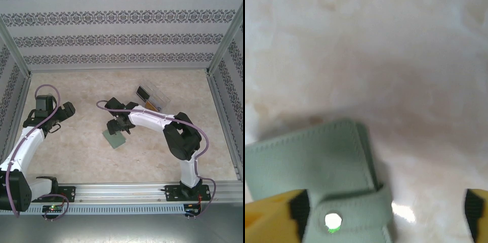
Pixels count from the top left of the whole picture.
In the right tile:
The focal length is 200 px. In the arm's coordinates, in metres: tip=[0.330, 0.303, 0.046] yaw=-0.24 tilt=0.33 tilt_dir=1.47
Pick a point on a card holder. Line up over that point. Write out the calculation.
Card holder: at (305, 157)
Where the gripper would land: (390, 170)
Error right in the image ~ -0.050 m
Error up in the image ~ 0.012 m
Image right, in the arm's axes = (cos(yaw), sin(yaw)) = (cos(-0.24), sin(-0.24)) = (0.971, -0.238)
Image up, in the arm's axes = (-sin(yaw), cos(yaw)) = (0.238, 0.971)
Move = error right * image right + error up * image up = -0.050 * (0.971, -0.238) + 0.012 * (0.238, 0.971) = (-0.046, 0.024) m
New position = tip + move = (0.330, 0.303) + (-0.046, 0.024) = (0.284, 0.327) m
Distance to move = sqrt((-0.046)**2 + 0.024**2) = 0.052 m
Lined up before moving (within 0.02 m)? 0.052 >= 0.02, so no
